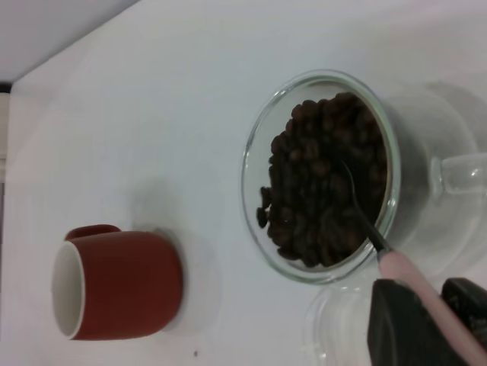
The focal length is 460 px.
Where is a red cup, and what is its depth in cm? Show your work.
Pixel: (117, 280)
Edges: (52, 282), (182, 282)
Span in pixels = 182 - 52 = 130 px
Real span ≈ 11.1 cm
Depth = focal length · real span / span in pixels = 460 · 11.1 / 130 = 39.3 cm
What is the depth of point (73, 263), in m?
0.39
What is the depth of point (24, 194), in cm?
79.8
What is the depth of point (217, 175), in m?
0.37
